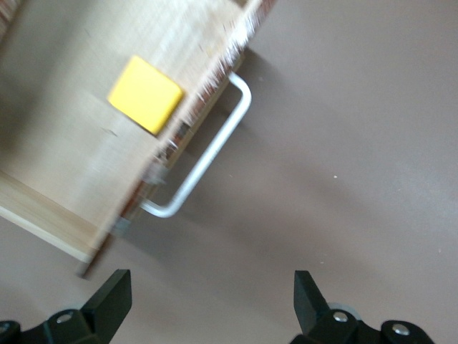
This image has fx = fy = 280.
Prompt: Is the yellow block at <144, 94> narrower than 2 centimetres or not?
(1) Yes
(2) No
Response: (2) No

Prompt: Against the handle at <208, 153>, is the yellow block at <144, 94> down or up in the picture?
(1) down
(2) up
Response: (2) up

